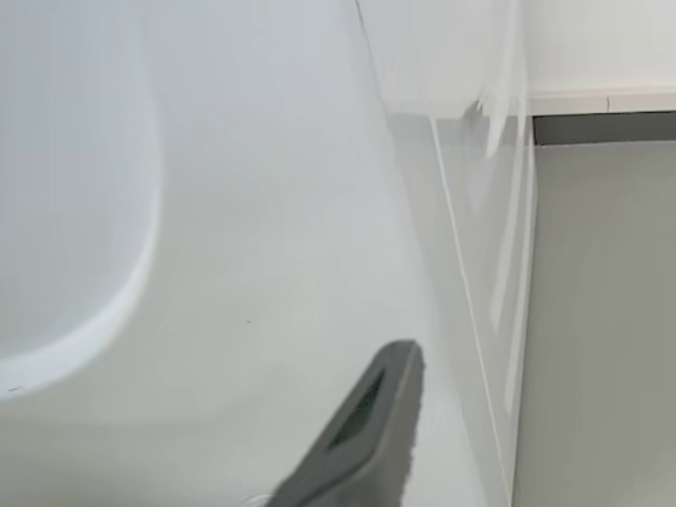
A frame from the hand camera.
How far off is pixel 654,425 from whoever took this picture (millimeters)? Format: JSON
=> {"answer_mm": 530}
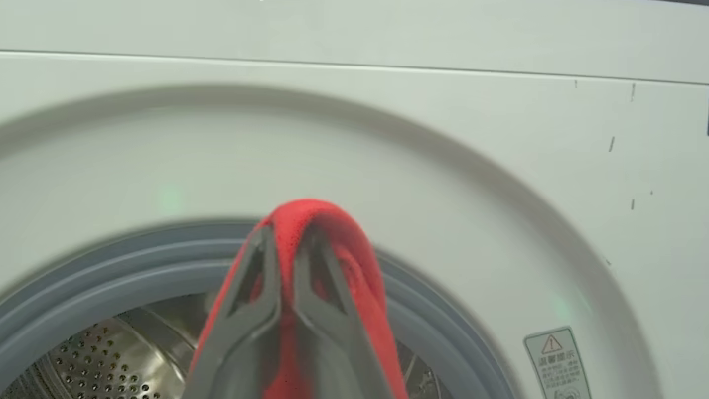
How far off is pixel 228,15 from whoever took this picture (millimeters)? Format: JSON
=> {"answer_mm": 202}
